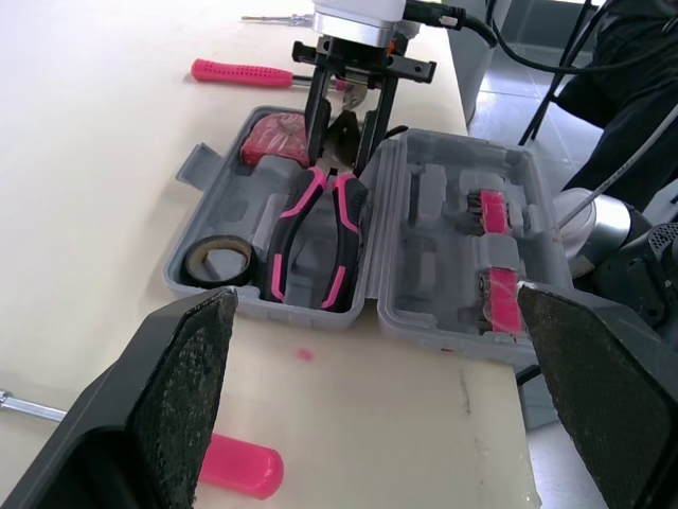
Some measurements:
How far off is the tape roll @ x=220, y=258 from whoever took this picture? Use inches.

10.1 inches

Which one is more in the foreground, the surface at x=371, y=142 or the surface at x=156, y=350?

the surface at x=156, y=350

How far off is the tape roll @ x=220, y=258 from the surface at x=371, y=142? Use inches.

5.3 inches

What distance separates the surface at x=154, y=235 from the camera? Use inches.

11.2 inches

Depth of the surface at x=287, y=407 from the viewer? Use inches.

8.5 inches

What depth would a depth sensor at the camera report for the surface at x=308, y=103? Use inches.

11.8 inches

Depth reading at the surface at x=291, y=299? Use inches.

9.8 inches

In three-dimensional space, how far apart are the surface at x=287, y=407 and the surface at x=156, y=350? Use inches.

6.5 inches

